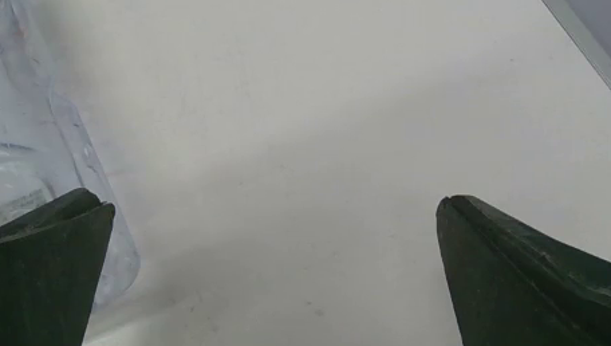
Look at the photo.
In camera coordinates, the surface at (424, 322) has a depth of 20 cm.
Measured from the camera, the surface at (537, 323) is 10 cm away.
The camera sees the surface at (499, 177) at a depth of 23 cm.
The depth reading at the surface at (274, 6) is 25 cm.
